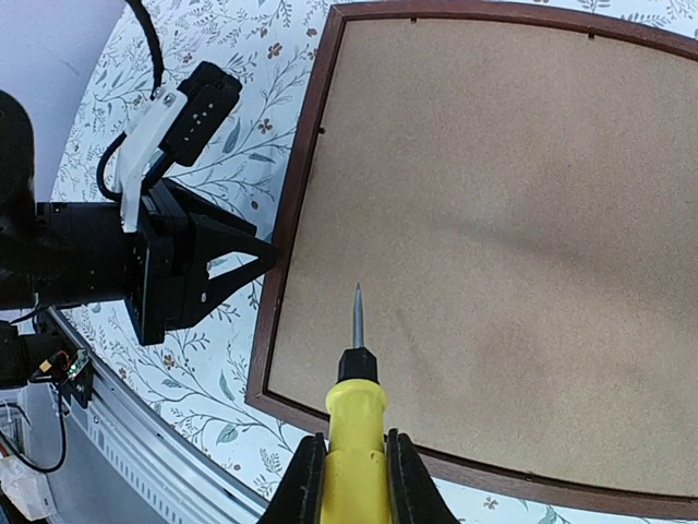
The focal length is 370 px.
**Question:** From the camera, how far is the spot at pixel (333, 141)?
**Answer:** 26.4 cm

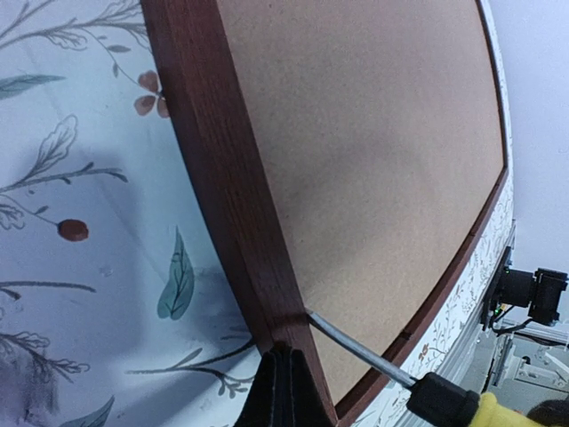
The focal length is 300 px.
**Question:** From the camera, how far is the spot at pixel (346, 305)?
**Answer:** 12.4 cm

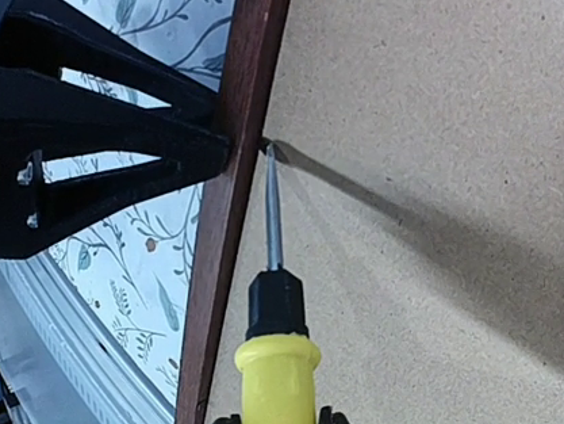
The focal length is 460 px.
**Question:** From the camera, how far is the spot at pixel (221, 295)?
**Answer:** 17.9 cm

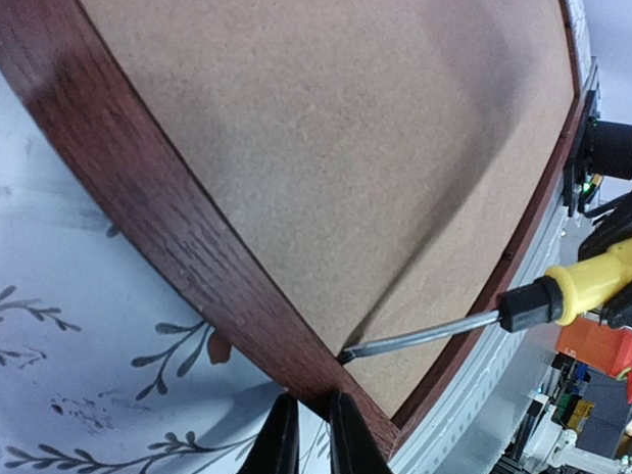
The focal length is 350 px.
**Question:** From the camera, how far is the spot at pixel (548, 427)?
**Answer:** 66.3 cm

